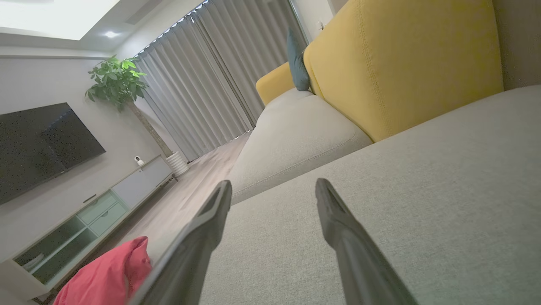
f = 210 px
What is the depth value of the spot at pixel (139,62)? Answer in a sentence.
Along the camera's viewing axis, the spot at pixel (139,62) is 3609 mm out.
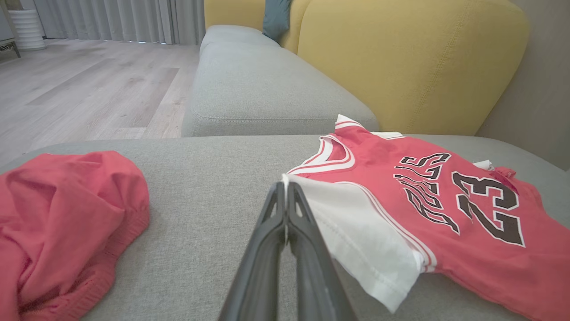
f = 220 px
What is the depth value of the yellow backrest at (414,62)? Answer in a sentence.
Along the camera's viewing axis, the yellow backrest at (414,62) is 566 mm out.
